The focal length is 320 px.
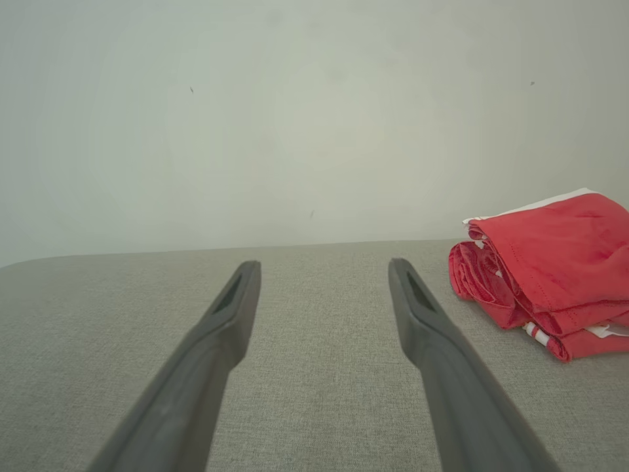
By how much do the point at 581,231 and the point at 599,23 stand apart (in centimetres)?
40.9

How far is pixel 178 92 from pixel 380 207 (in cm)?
42.4

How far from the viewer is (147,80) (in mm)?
617

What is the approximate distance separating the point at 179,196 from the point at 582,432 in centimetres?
70.1

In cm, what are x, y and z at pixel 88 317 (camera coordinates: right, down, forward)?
(-25.2, 9.1, 36.2)

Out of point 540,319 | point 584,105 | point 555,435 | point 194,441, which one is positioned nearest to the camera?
point 194,441

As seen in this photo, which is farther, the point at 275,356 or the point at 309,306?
the point at 309,306

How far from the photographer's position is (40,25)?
61.6cm

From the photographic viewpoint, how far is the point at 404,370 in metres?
0.239

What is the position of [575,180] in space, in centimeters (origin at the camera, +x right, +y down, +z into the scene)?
(45.8, -9.9, 53.5)

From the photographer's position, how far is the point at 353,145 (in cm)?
58.7

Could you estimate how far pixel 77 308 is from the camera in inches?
15.22

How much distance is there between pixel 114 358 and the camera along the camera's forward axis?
29.3 cm

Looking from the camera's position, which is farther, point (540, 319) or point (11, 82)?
point (11, 82)

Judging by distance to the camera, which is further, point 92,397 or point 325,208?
point 325,208

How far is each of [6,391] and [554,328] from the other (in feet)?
1.511

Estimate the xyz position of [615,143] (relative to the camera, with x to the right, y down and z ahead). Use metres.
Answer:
(0.504, -0.156, 0.504)

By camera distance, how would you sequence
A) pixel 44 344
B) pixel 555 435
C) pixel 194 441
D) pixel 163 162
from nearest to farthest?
pixel 194 441 → pixel 555 435 → pixel 44 344 → pixel 163 162

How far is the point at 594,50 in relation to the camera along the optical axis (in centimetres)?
47.0

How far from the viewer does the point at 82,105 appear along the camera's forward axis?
25.76 inches

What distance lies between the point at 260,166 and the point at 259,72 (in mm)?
157

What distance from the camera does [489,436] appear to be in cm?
5.4

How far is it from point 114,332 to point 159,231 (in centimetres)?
42.4
